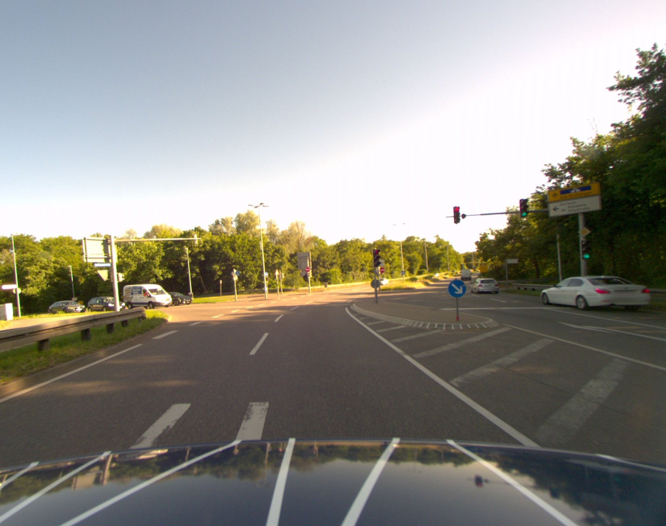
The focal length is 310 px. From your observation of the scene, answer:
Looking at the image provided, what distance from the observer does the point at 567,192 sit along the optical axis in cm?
2048

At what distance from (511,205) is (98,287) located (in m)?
73.7

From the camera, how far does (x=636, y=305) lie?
39.8 ft

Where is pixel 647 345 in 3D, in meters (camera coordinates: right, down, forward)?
(7.11, 1.94, 8.03)

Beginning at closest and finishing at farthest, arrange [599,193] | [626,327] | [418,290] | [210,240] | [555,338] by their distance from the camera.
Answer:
[555,338]
[626,327]
[599,193]
[418,290]
[210,240]

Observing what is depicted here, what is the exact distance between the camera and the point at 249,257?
55.0 meters

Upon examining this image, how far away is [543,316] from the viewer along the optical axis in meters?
13.6

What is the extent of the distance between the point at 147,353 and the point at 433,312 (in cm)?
1183

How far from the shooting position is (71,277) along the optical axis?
63.8m

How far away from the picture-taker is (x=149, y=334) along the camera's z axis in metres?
9.10

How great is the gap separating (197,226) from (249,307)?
135 feet

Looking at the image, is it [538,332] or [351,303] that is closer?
[538,332]

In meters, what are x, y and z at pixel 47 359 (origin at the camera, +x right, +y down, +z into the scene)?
(-5.87, 1.96, 5.46)

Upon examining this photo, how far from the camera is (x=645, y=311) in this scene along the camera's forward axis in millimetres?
12225

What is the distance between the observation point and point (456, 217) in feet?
71.8

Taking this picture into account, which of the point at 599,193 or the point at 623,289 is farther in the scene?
the point at 599,193

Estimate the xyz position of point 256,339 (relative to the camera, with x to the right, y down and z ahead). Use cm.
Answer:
(-238, 232, 896)

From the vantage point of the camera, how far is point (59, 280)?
59970 mm

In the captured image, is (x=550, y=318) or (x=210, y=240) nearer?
(x=550, y=318)

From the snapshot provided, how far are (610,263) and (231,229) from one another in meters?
64.8

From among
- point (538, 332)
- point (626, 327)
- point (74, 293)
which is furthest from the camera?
point (74, 293)

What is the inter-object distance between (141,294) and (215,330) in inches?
870

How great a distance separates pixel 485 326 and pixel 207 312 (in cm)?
1468
